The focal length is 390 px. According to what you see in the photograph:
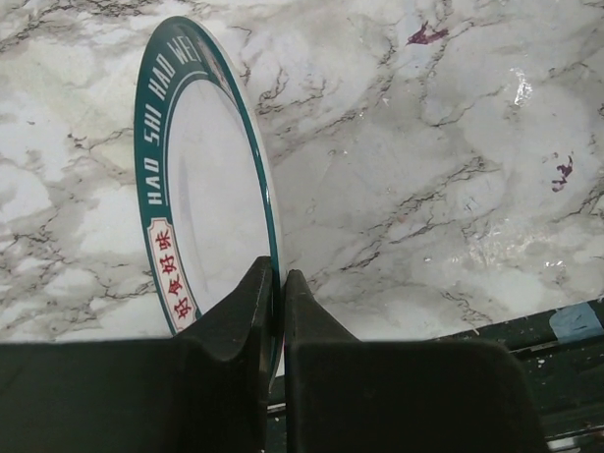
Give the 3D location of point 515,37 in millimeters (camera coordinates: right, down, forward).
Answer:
(145, -128, 260)

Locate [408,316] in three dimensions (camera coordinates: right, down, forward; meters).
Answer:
(0.077, 0.066, 0.278)

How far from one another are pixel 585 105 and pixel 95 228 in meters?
0.363

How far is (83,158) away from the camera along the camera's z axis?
292 mm

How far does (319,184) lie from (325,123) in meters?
0.043

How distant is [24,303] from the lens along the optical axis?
12.00 inches

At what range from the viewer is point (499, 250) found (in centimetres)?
26.9

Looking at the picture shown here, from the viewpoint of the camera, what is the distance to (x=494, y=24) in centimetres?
26.0

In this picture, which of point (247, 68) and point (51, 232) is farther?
point (51, 232)

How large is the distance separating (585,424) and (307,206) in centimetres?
25.2

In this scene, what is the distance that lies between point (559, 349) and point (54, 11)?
44.8 centimetres

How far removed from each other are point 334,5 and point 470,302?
231 millimetres

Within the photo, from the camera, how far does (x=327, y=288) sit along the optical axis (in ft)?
0.923

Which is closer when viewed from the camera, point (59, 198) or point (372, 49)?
point (372, 49)

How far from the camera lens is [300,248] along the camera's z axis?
0.925 ft

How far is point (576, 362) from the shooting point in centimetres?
27.0

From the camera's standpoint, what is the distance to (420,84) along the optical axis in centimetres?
26.7

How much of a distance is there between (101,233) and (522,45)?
1.091ft

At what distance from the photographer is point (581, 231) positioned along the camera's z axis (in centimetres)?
26.4

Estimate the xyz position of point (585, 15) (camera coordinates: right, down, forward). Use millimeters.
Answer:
(189, -140, 255)

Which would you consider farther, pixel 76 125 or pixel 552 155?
pixel 76 125
